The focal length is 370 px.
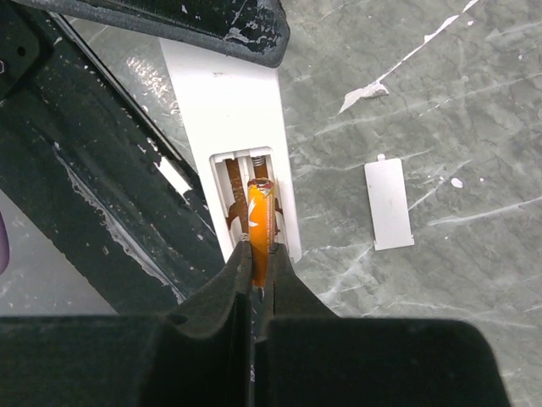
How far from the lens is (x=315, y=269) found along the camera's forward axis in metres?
0.267

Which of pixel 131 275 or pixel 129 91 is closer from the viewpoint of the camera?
pixel 129 91

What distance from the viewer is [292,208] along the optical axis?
14.9cm

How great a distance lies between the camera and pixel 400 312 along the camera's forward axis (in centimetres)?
26.6

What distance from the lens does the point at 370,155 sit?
0.241m

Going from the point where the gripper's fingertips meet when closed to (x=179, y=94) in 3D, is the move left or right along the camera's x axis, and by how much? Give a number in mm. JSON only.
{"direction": "left", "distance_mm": 26}

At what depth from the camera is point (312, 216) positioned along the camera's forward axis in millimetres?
257

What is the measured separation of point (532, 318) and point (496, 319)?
0.024 m

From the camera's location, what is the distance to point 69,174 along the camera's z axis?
0.883ft

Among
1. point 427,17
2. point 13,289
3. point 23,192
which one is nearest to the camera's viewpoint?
point 427,17

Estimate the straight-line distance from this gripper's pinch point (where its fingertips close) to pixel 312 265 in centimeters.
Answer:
12.5

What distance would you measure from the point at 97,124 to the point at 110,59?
0.148 feet

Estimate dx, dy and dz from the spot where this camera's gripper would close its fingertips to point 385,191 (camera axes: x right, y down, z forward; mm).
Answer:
(79, -26, 93)

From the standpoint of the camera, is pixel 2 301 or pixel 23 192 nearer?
pixel 23 192

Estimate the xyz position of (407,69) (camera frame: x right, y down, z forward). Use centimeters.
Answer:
(8.5, -8.3, 22.5)

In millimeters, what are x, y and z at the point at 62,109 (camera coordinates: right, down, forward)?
(-148, -67, 261)

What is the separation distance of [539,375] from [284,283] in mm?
275

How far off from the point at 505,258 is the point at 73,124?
0.315 metres

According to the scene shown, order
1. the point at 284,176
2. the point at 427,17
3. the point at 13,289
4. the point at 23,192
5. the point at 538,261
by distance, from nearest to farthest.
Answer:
the point at 284,176
the point at 427,17
the point at 538,261
the point at 23,192
the point at 13,289

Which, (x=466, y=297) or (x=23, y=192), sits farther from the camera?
(x=23, y=192)

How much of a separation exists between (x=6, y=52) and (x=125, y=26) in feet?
0.708

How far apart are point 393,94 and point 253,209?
0.145m

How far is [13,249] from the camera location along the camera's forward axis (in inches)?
11.56

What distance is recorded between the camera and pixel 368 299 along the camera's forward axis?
26.7 cm

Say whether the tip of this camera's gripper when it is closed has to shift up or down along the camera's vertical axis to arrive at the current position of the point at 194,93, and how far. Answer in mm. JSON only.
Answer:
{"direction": "up", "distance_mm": 54}

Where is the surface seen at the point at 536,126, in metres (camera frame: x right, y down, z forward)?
(0.165, -0.048, 0.223)

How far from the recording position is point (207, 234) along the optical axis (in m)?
0.271
